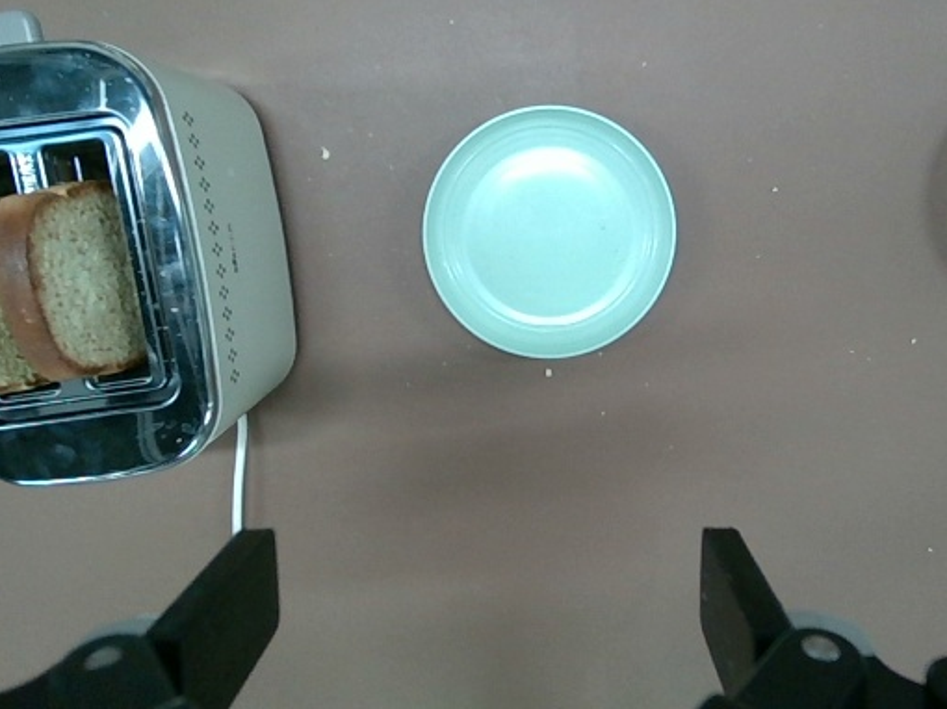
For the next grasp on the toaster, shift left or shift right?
Should be left.
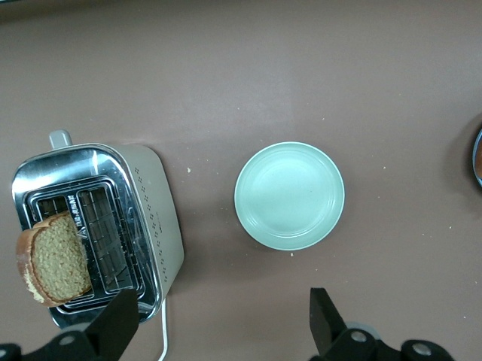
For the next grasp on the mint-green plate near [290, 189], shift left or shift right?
Should be right.
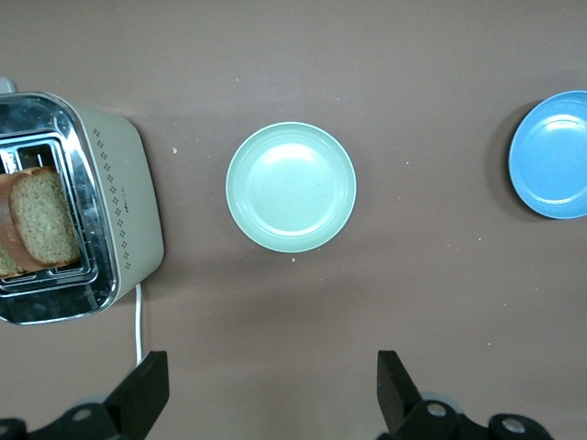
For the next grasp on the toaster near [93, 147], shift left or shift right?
Should be left.
